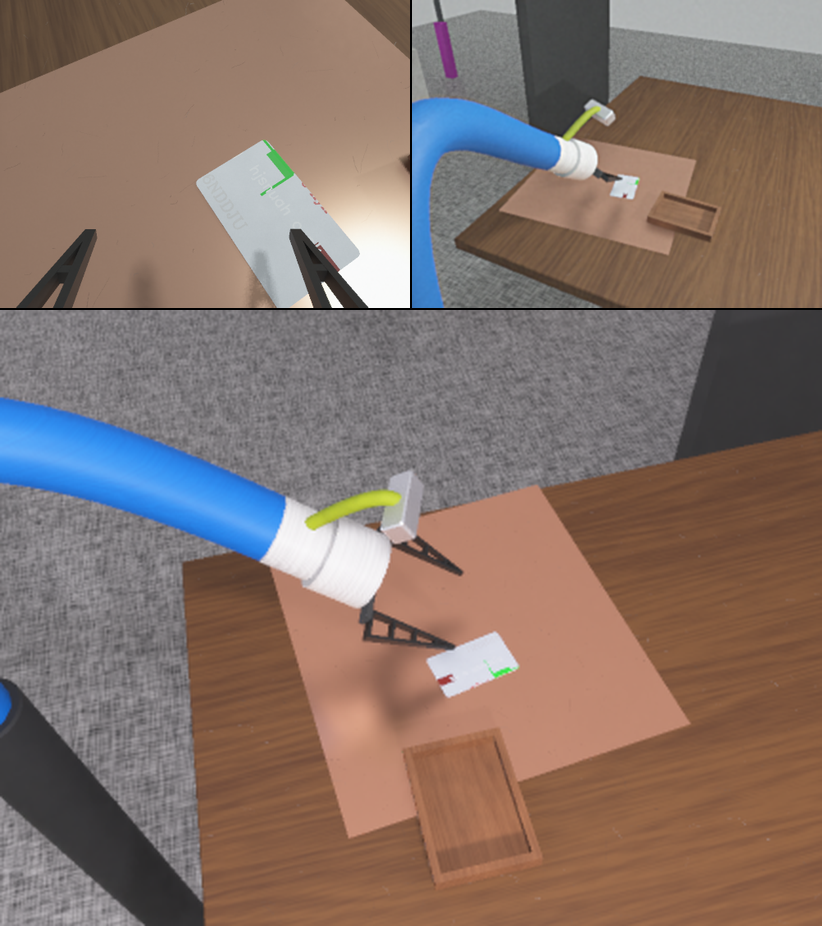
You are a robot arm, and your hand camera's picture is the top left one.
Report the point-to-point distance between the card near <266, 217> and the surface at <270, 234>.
10 millimetres.

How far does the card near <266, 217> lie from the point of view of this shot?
199 millimetres.

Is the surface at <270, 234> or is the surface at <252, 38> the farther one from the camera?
The surface at <252, 38>.

